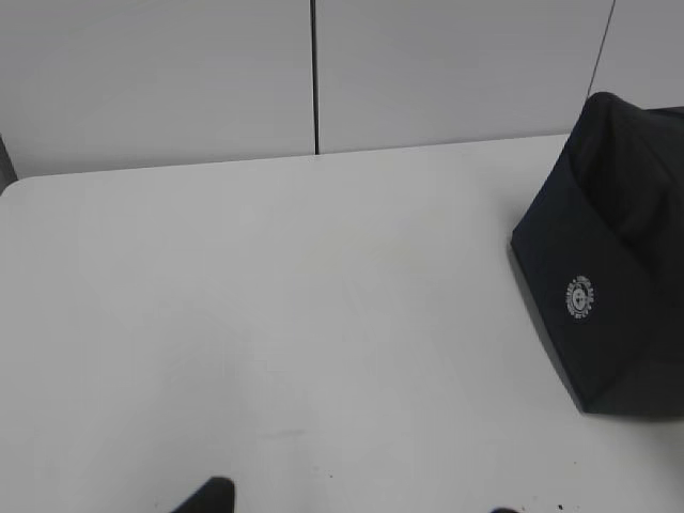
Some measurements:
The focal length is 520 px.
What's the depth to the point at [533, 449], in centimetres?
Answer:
39 centimetres
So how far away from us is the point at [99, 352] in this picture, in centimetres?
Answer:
47 centimetres
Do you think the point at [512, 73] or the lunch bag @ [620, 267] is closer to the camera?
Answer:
The lunch bag @ [620, 267]
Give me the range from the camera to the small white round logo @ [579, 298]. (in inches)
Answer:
16 inches
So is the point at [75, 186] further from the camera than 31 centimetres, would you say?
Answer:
Yep
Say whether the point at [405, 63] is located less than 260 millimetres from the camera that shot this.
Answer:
Nope
